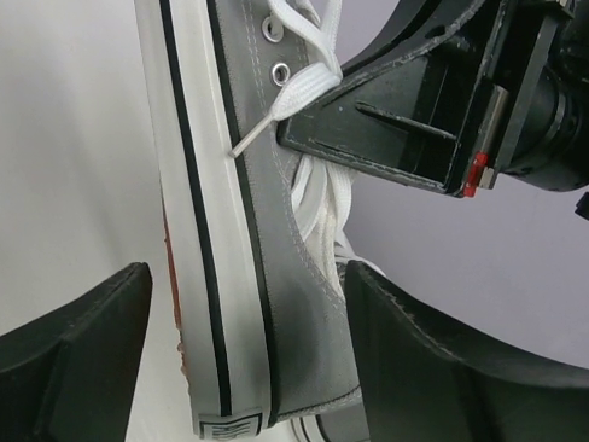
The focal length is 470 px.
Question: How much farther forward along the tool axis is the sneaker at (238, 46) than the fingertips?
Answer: about 5.6 cm

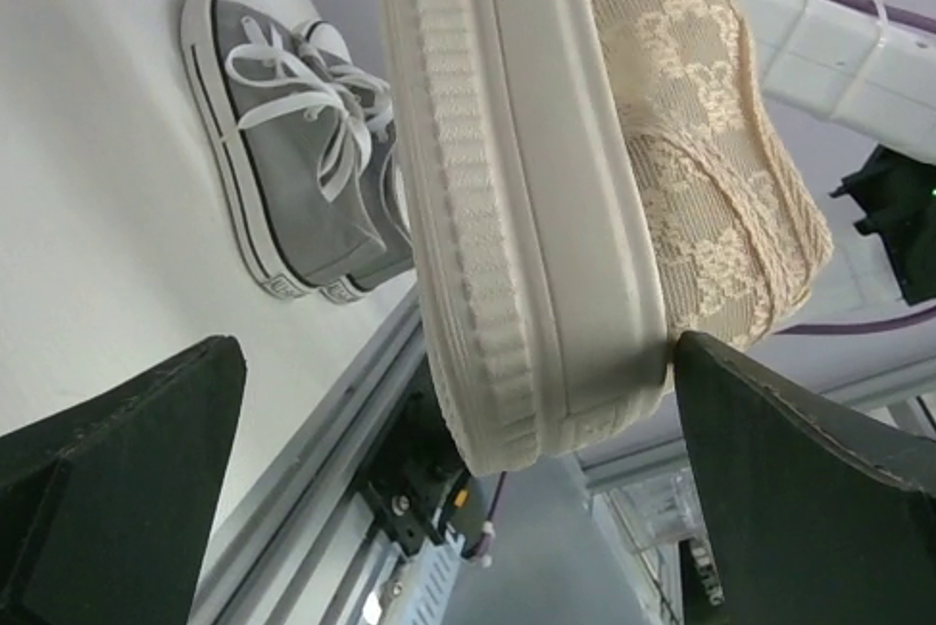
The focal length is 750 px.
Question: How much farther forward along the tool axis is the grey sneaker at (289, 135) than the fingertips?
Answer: about 28.9 cm

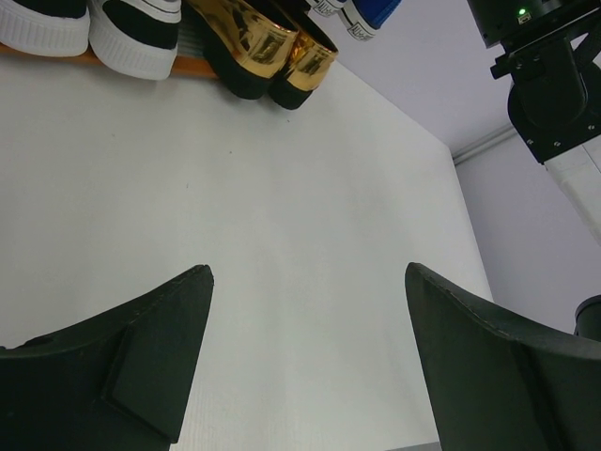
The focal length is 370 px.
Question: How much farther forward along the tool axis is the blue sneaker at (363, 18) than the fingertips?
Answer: about 38.9 cm

